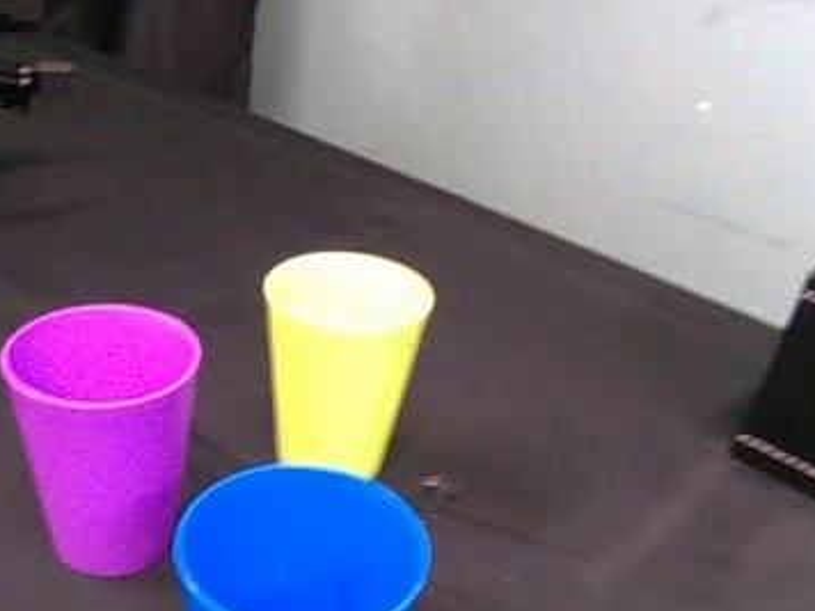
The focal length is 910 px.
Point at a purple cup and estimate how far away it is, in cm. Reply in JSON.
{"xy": [99, 376], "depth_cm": 32.7}
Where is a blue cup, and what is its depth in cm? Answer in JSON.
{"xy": [303, 559], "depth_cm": 27.0}
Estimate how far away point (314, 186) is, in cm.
64.8
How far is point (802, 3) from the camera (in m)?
0.677
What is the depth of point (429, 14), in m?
0.932
